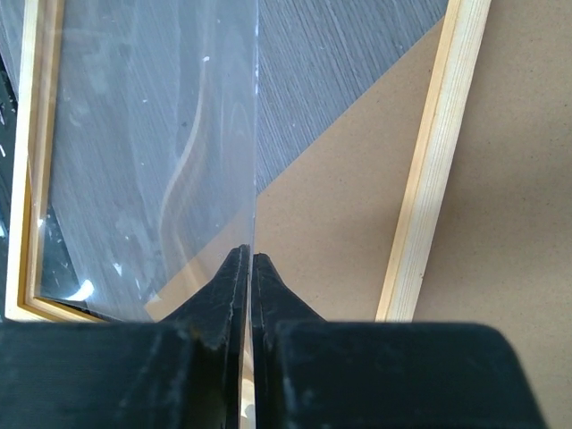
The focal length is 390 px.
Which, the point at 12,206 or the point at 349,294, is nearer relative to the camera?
the point at 349,294

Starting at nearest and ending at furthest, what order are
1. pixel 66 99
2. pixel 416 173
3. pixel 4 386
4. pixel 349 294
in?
1. pixel 4 386
2. pixel 416 173
3. pixel 349 294
4. pixel 66 99

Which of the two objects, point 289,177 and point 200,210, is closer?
point 289,177

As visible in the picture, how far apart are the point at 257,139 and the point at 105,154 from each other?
0.14 meters

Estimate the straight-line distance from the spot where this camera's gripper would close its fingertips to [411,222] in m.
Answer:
0.12

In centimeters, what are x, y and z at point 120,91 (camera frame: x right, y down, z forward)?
(-13.5, -10.0, 30.4)

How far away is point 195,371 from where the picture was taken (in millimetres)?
43

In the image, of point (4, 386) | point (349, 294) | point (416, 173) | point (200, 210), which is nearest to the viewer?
point (4, 386)

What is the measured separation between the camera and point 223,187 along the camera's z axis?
0.939ft

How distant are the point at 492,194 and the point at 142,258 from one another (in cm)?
25.8

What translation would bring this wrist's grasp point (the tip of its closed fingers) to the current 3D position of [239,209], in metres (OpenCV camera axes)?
(-0.021, -0.021, 0.135)

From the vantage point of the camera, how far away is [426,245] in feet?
0.80

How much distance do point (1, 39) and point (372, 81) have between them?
0.33m

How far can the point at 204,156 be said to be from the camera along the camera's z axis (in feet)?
0.95

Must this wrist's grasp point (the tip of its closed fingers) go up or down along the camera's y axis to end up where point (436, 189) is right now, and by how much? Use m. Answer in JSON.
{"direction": "up", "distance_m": 0.032}

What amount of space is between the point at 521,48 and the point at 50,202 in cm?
37.2

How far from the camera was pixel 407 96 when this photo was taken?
244 mm

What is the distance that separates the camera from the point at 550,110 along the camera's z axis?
0.23 m

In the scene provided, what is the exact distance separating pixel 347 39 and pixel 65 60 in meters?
0.24

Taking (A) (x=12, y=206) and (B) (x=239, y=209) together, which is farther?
(A) (x=12, y=206)

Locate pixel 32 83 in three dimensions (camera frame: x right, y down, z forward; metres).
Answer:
(-0.217, -0.112, 0.314)

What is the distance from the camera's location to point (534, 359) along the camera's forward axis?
9.54 inches

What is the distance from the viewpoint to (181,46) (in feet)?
0.94

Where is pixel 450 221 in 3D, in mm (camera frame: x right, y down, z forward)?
(101, 4, 246)

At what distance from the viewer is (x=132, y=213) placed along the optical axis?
0.31 m

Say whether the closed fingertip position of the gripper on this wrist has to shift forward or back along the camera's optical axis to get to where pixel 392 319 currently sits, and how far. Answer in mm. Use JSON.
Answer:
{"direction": "forward", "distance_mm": 91}

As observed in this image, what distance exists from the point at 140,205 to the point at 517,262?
268mm
